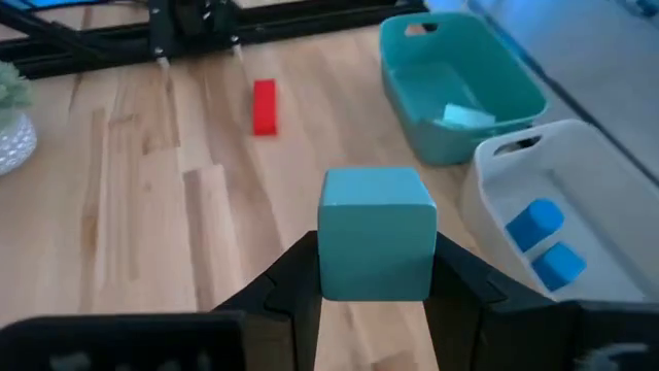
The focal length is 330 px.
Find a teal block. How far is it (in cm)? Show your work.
Position in the image: (376, 209)
Edges: (318, 234), (436, 234)
Apparent span = 436 - 318 = 118 px
Actual span ≈ 3.0 cm
Distance = focal length * actual span / apparent span = 330 * 3.0 / 118 = 8.4 cm
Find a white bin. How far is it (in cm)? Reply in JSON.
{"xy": [573, 170], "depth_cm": 36.4}
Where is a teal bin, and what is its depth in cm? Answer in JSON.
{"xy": [465, 97], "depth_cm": 47.2}
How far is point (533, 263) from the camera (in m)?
0.33
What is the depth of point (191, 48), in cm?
49.3
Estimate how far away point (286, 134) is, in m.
0.43
